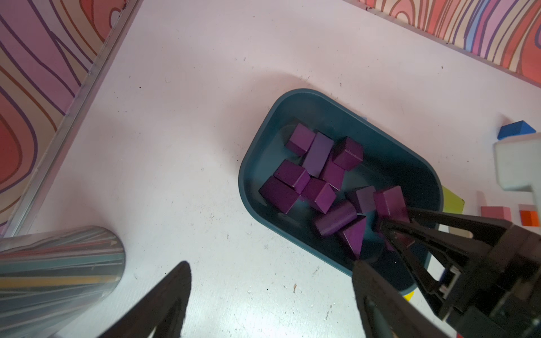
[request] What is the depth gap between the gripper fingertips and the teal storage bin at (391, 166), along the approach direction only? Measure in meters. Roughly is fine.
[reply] 0.18 m.
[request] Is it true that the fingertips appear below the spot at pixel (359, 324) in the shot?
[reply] No.
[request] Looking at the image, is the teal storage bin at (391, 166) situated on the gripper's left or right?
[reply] Right.
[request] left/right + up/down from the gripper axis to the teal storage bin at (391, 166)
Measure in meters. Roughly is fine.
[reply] 0.18 m right, 0.04 m down.
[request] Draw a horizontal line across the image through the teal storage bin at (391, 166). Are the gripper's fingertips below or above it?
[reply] Below.
